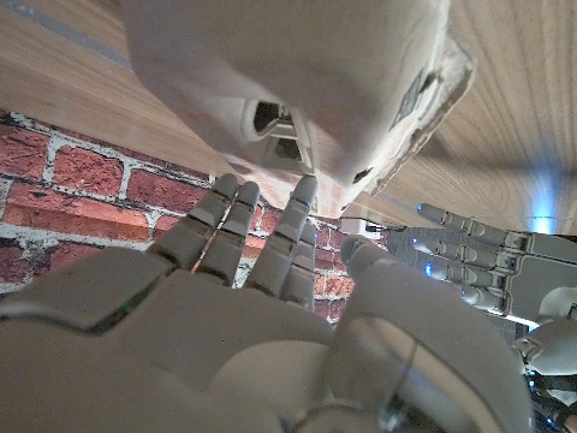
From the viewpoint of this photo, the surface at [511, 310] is 26.8 cm away.
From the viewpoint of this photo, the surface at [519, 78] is 16.5 cm away.
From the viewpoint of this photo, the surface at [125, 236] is 44.8 cm away.
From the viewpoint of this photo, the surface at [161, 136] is 35.9 cm away.
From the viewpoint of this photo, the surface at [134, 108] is 28.9 cm away.
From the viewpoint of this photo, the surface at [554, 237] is 27.0 cm away.
